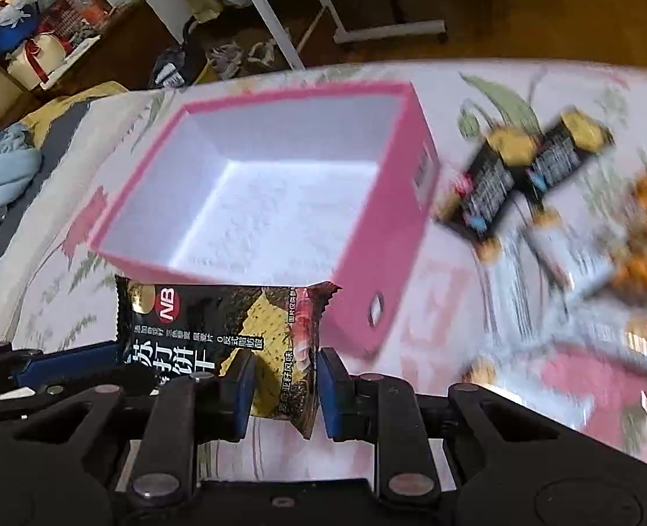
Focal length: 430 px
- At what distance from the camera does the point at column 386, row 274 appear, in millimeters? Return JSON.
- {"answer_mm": 327}
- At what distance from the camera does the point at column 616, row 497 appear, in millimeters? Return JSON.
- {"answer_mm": 47}
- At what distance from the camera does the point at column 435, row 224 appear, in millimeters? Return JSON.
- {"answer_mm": 384}
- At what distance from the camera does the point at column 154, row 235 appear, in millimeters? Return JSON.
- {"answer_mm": 476}
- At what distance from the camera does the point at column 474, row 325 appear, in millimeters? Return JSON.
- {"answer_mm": 322}
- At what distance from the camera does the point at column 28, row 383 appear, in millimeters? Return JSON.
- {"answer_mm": 172}
